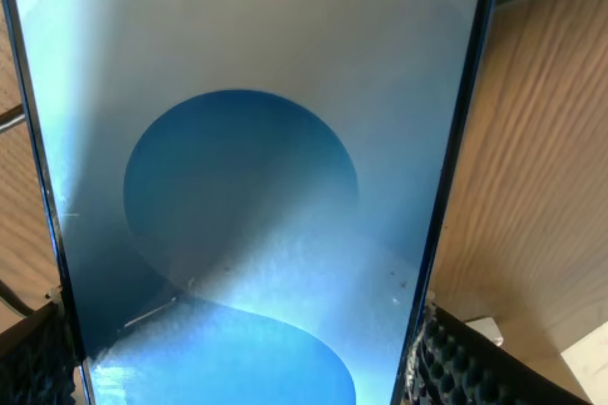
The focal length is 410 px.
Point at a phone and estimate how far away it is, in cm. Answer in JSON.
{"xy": [246, 80], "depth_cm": 6.4}
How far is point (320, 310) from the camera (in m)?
0.08
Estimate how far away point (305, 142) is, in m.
0.07
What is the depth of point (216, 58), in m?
0.06
